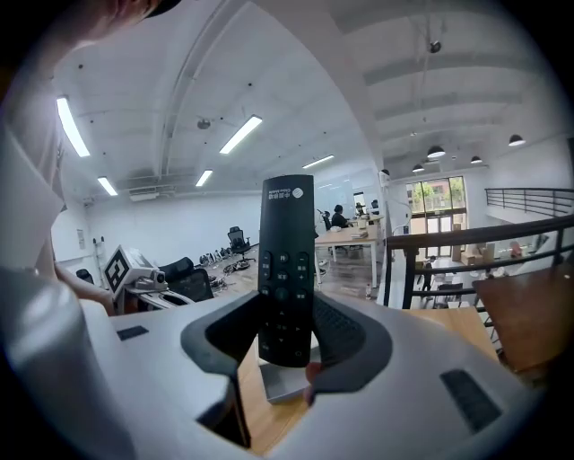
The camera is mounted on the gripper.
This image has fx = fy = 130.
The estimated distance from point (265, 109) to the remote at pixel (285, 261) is 359 centimeters.
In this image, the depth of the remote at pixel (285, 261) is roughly 10 centimeters.
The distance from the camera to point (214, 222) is 527 centimeters.
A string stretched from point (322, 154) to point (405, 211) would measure 473 centimeters.
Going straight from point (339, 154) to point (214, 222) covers 587 centimeters.
